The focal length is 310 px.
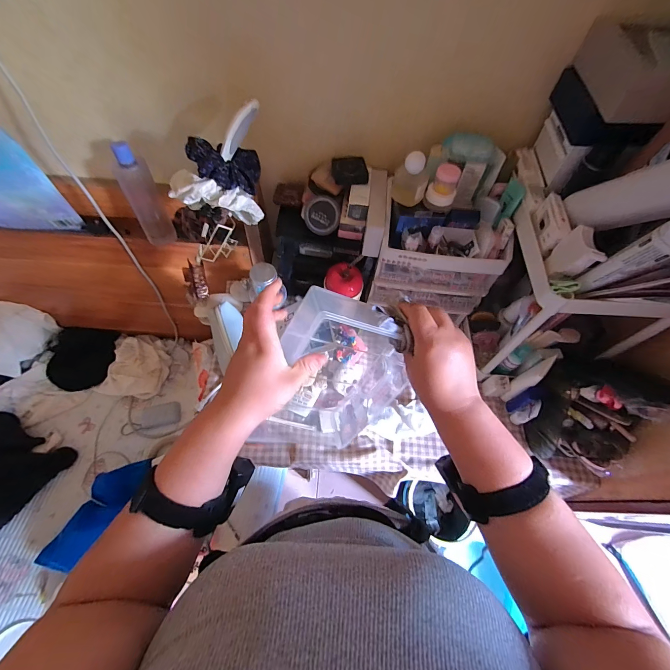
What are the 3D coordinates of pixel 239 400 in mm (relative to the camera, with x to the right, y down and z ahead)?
(-90, 62, 291)

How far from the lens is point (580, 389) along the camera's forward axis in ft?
1.762

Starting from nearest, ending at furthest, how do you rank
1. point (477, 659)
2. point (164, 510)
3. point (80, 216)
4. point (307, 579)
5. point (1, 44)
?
point (477, 659)
point (307, 579)
point (164, 510)
point (1, 44)
point (80, 216)

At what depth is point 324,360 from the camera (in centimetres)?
32.5

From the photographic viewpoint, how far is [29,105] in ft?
1.790

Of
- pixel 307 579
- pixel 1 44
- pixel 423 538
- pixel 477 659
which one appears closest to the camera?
pixel 477 659

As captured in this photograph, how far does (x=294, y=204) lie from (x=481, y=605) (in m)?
0.647

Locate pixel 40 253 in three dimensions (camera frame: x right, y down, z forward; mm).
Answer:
(-801, -222, 841)

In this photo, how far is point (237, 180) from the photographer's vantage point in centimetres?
51.6

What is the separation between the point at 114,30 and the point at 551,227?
73.2 cm

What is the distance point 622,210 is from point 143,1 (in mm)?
743

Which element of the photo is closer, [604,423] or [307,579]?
[307,579]

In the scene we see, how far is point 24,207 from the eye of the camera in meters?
0.708

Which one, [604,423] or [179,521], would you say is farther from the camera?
[604,423]

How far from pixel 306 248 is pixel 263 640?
0.595 metres

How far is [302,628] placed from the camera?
189 millimetres

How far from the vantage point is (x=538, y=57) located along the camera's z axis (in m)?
0.473

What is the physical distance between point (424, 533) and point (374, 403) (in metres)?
0.300

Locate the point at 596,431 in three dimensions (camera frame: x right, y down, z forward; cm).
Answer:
(48.2, 17.8, 57.0)

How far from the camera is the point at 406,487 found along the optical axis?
1.033 metres

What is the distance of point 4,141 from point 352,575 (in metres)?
0.910

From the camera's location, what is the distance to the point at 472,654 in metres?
0.182
